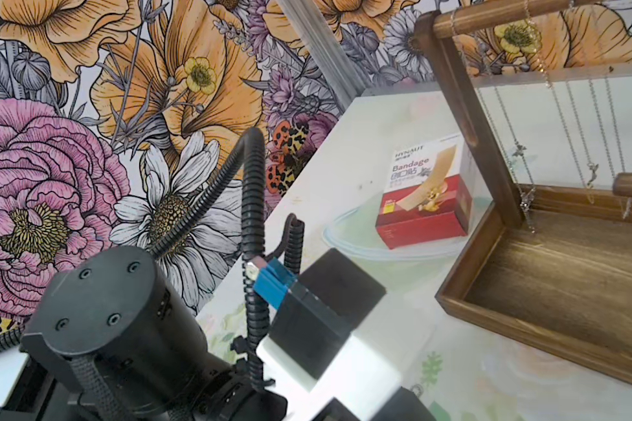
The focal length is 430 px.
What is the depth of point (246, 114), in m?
0.84
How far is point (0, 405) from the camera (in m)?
0.27
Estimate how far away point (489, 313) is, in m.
0.42
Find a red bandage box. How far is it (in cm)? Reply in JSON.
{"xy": [426, 200], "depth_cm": 53.6}
